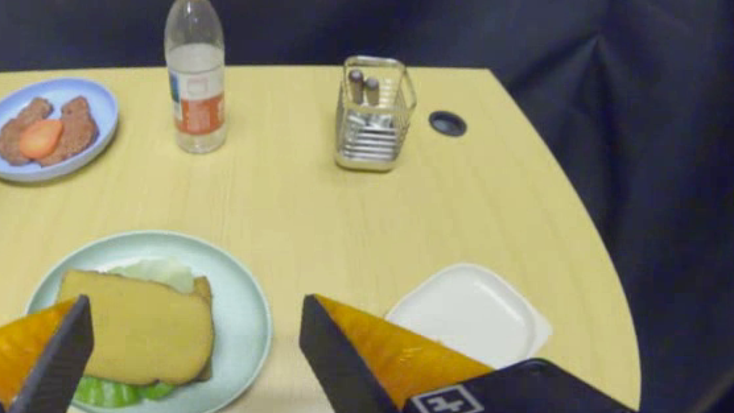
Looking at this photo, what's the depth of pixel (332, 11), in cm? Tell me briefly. It's roughly 68.9cm from the lens.
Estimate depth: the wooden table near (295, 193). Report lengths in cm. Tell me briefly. Roughly 46.0cm.
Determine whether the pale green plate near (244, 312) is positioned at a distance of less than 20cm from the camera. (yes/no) no
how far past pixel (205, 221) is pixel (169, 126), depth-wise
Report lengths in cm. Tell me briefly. I'd say 8.4cm.
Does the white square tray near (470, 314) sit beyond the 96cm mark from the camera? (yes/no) no
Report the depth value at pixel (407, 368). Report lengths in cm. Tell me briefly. 10.9cm or so.
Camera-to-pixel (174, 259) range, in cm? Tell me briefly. It's roughly 35.2cm from the lens.
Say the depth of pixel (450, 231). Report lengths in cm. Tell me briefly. Estimated at 46.2cm.
